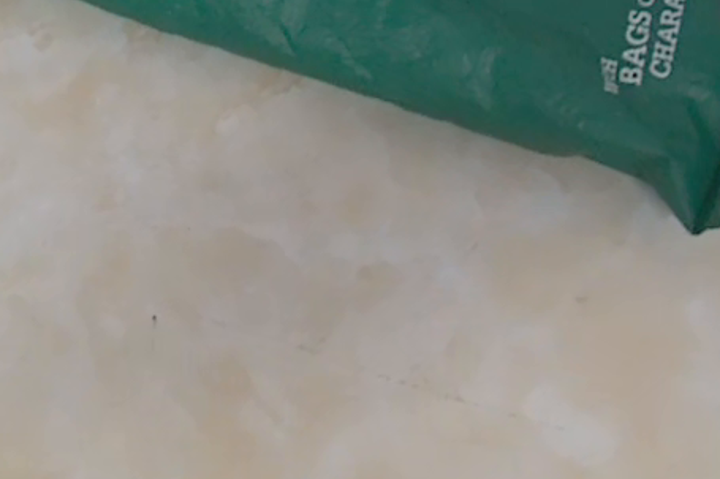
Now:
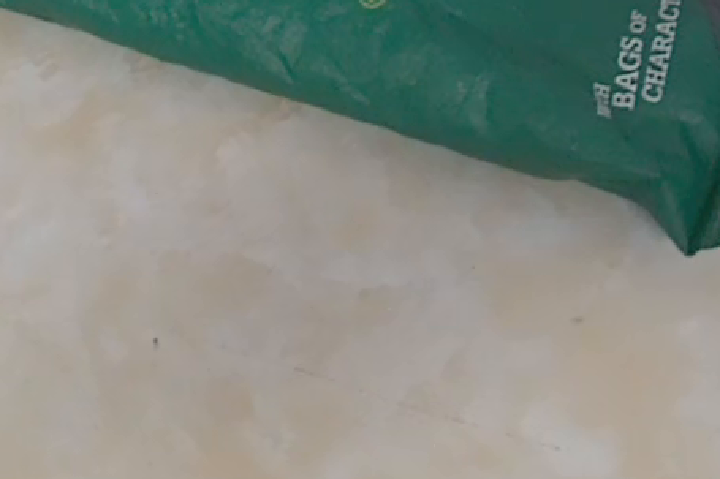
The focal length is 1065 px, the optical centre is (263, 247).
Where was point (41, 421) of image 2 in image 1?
[38, 398]
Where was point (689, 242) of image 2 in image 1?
[695, 222]
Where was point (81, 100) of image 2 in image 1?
[77, 71]
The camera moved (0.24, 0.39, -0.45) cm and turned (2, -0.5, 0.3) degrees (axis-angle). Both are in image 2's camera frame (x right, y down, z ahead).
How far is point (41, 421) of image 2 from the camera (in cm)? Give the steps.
Same point in image 1: (38, 398)
Lens distortion: small, but non-square pixels can throw off triangulation
Depth by eye ≈ 29.0 cm
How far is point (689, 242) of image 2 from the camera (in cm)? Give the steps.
Same point in image 1: (695, 222)
Lens distortion: small
With the camera's turn undone = (695, 222) rotated by (-2, 0.5, -0.3) degrees = (706, 257)
Parallax in x = 706 − 689 = 17 px
Pixels from centre = 706 − 263 = 443 px
Depth = (focal length × move right − pixels from centre × move ahead) / parallax = (1065 × 0.24 − 443 × (-0.45)) / 17 = (255.6 − (-199.35)) / 17 = 454.95 / 17 = 26.8 cm
